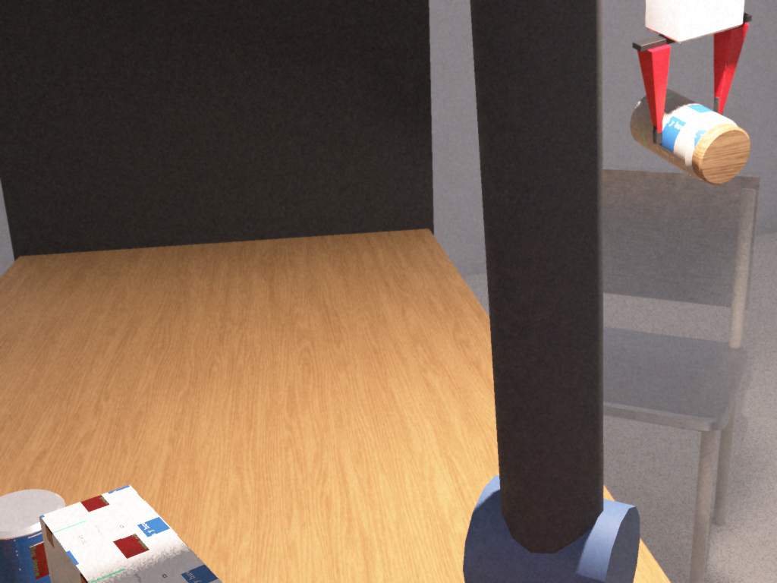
Q: What is the true 3D distance from the jar located at x=693, y=139 to the spot at pixel x=423, y=284? No need to be exact.
A: Just about 3 ft.
Q: What is the true 3D distance from the spot at pixel x=10, y=133 to the spot at pixel x=183, y=580? No need to be exact.
A: Just about 5 ft.
Q: What is the true 3D distance from the spot at pixel x=477, y=491 to the spot at pixel x=17, y=226? No need to be exact.
A: Just about 4 ft.
Q: What is the true 3D distance from the spot at pixel x=753, y=473 to the spot at pixel x=454, y=540? No need to be exact.
A: Just about 6 ft.
